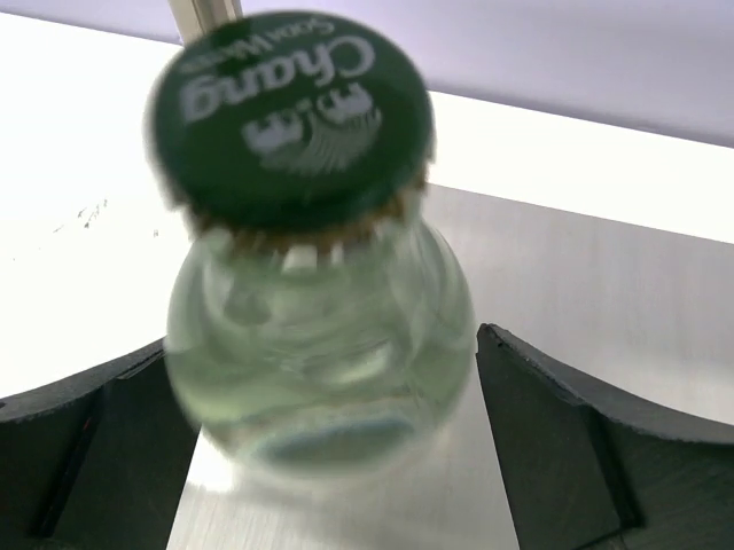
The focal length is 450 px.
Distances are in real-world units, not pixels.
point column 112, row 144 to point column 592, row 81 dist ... 0.35 metres
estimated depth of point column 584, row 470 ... 0.08 metres
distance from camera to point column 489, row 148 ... 0.33 metres
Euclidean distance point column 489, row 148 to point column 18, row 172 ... 0.34 metres
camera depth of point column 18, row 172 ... 0.31 metres
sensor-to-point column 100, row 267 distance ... 0.28 metres
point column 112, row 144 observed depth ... 0.33 metres
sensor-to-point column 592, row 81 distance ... 0.33 metres
